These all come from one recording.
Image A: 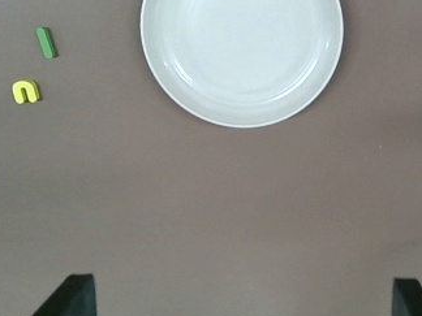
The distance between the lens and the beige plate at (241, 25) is 50.3 centimetres.
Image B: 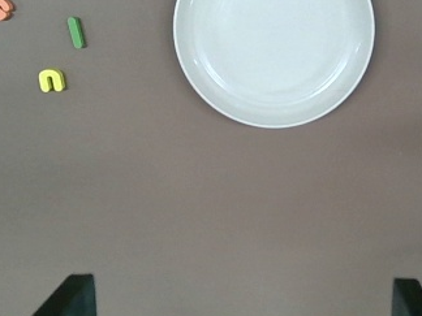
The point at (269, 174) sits 57.4 centimetres from the camera.
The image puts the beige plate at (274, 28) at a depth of 50.3 centimetres.
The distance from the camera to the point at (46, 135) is 59.2 centimetres.
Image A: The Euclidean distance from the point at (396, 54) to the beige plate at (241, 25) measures 16.3 centimetres.
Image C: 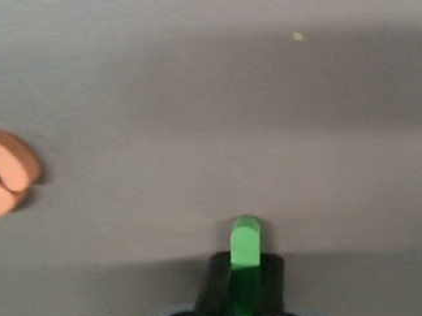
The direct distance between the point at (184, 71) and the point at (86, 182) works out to 4.6 centimetres.
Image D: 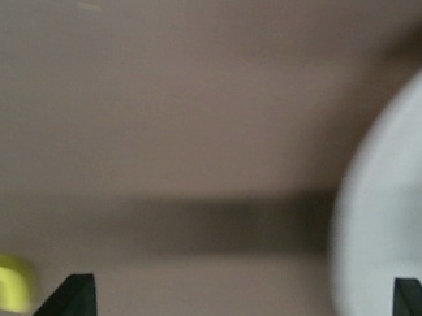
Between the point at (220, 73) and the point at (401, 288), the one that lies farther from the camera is the point at (220, 73).
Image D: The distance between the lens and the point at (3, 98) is 20.3 centimetres.
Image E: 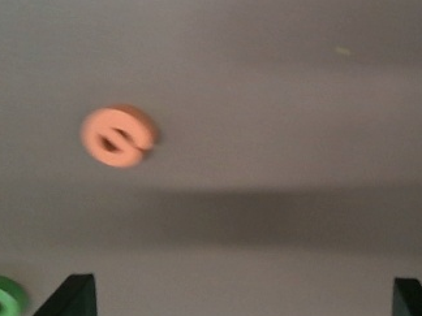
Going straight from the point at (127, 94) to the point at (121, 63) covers 1.3 centimetres.
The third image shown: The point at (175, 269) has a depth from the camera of 16.7 centimetres.
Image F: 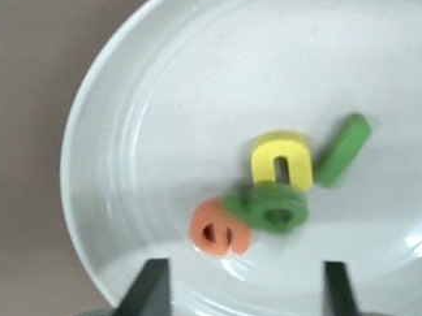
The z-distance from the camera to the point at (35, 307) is 25.8 centimetres.
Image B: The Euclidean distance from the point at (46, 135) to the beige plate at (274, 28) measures 28.2 centimetres.
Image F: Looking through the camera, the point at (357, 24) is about 17.0 centimetres away.
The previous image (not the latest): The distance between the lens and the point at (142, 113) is 21.8 centimetres.
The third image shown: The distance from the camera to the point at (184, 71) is 14.7 centimetres.
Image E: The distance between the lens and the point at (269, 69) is 20.2 centimetres.
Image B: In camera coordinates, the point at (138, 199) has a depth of 60.9 centimetres.
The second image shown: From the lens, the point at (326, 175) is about 56.5 centimetres away.
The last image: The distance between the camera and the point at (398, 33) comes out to 17.0 centimetres.
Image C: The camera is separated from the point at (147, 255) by 16.7 centimetres.
